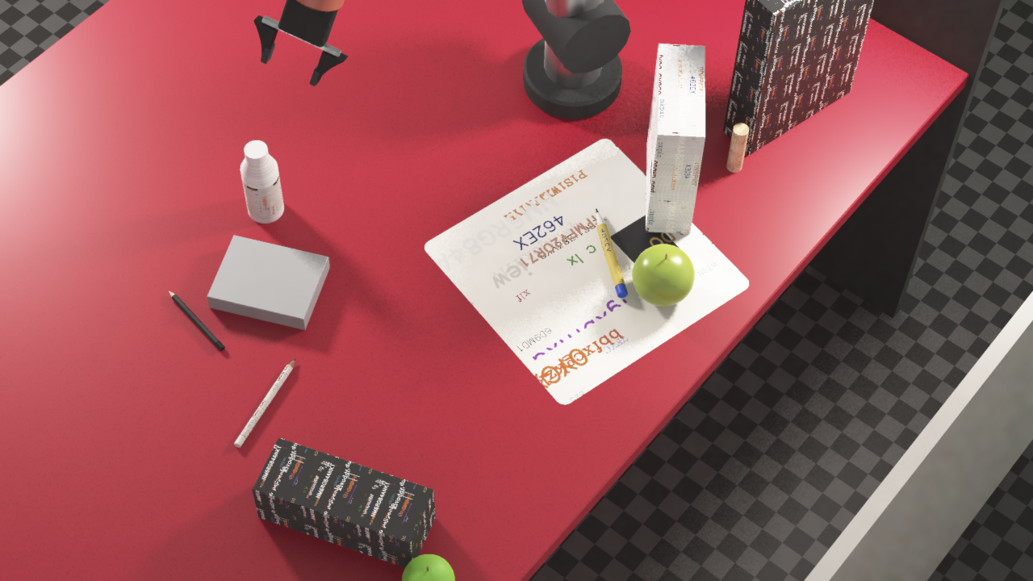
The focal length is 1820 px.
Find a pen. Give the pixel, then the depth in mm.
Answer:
[264,404], 2251 mm

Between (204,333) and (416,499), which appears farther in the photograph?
(204,333)

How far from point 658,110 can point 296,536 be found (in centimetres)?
68.6

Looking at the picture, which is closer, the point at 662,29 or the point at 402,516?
the point at 402,516

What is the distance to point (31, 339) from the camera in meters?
2.310

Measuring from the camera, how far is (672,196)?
2348 millimetres

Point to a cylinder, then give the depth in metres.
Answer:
(738, 148), 2.430 metres

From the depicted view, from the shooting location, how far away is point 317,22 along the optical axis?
2192 millimetres

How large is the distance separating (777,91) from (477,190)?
0.421 meters

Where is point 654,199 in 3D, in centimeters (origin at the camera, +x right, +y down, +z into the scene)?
(17.9, -11.8, 235.6)

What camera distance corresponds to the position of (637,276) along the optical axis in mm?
2311

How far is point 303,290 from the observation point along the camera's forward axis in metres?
2.325

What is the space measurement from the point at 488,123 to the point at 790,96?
0.415m

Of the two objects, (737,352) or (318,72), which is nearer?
(318,72)

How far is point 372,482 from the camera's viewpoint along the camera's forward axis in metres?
2.121

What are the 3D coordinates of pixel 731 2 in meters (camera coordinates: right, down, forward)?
(0.314, -0.420, 2.649)

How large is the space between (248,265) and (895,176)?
107.0 cm

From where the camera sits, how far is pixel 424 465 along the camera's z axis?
2.217 m

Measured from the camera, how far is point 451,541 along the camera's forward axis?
2.160 metres
